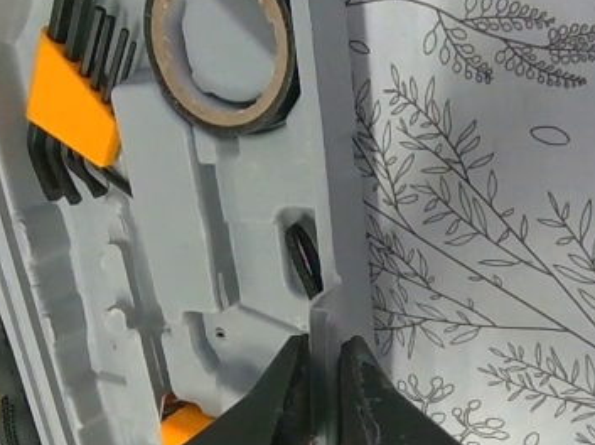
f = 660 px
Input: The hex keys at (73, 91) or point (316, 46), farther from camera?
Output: The hex keys at (73, 91) is the farther one.
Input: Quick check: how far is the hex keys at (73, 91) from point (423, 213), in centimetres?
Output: Roughly 10.0 centimetres.
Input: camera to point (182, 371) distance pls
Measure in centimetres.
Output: Depth: 19.5 centimetres.
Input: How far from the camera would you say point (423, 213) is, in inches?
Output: Depth: 6.1 inches.
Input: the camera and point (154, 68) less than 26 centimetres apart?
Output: Yes
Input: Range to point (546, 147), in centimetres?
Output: It's roughly 13.6 centimetres from the lens.
